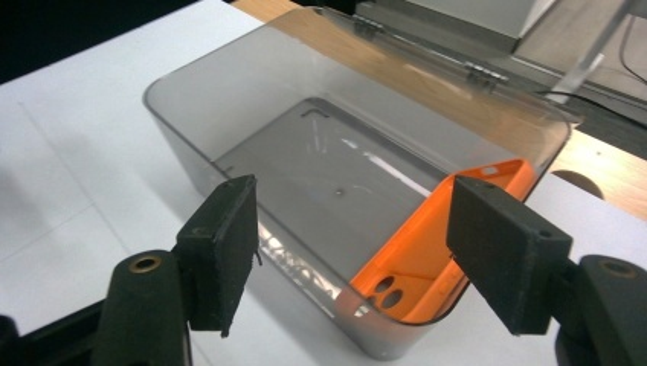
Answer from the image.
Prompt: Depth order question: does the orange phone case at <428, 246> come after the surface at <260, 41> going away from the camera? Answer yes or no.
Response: no

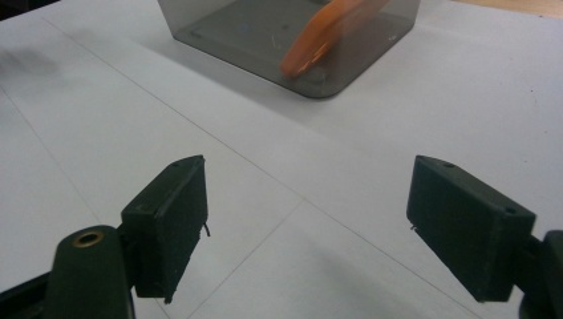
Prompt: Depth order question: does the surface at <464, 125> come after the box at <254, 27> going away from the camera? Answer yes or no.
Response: no

